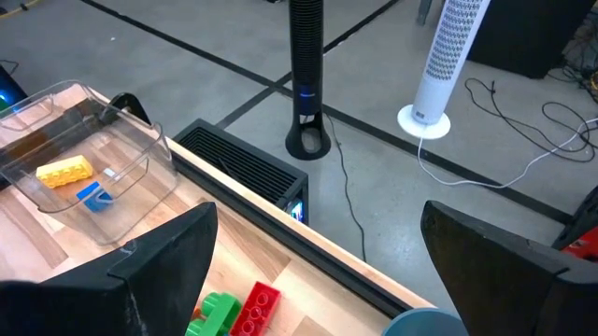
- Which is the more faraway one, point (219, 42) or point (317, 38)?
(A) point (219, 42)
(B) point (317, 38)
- A
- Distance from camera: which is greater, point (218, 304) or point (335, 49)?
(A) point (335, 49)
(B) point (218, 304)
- A
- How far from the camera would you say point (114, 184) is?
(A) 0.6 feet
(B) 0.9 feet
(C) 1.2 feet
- C
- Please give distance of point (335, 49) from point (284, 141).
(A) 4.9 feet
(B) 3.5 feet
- B
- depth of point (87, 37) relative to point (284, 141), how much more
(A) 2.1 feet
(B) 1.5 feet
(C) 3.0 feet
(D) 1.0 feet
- C
